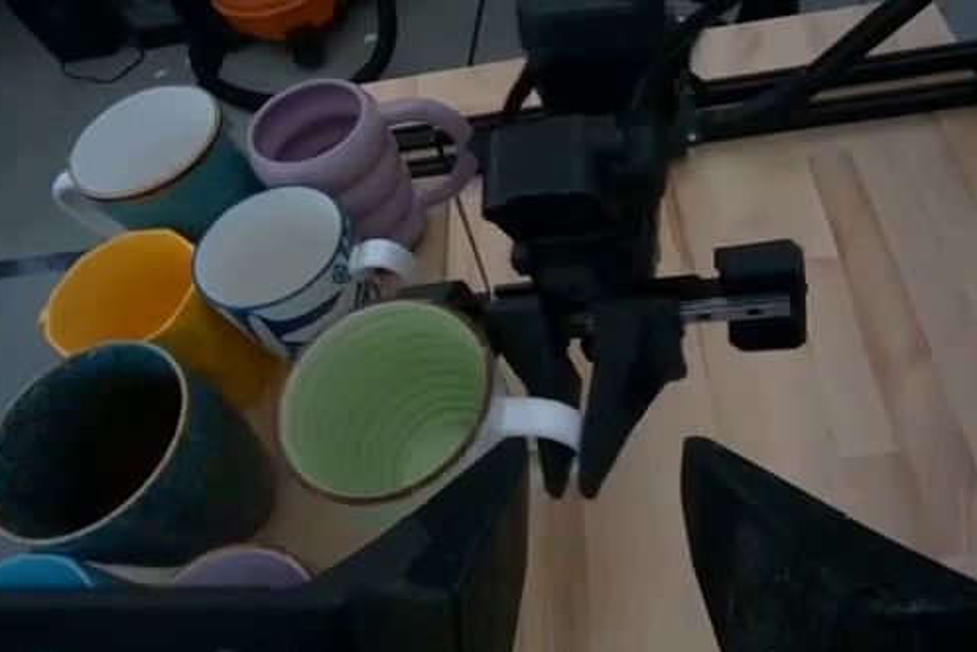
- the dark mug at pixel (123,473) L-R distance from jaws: Left: 0.244 m
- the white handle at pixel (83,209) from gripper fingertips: 0.433 m
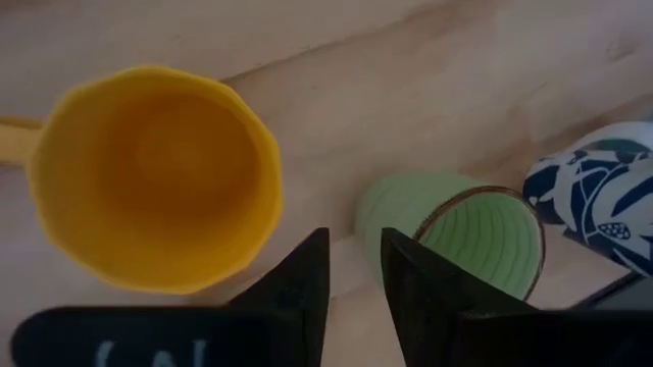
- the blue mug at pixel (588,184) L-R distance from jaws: Right: 0.179 m
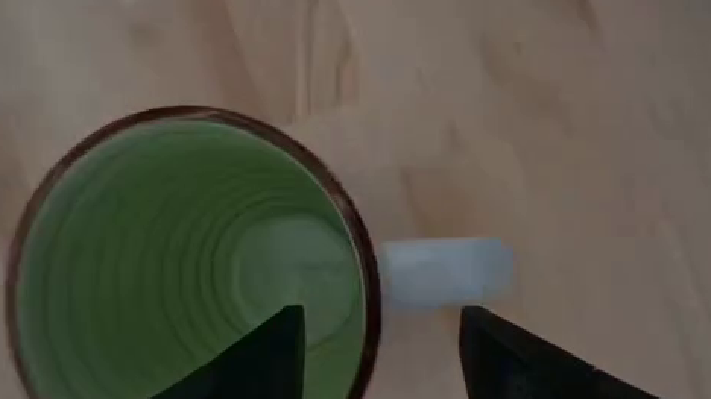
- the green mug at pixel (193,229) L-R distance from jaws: Left: 0.065 m
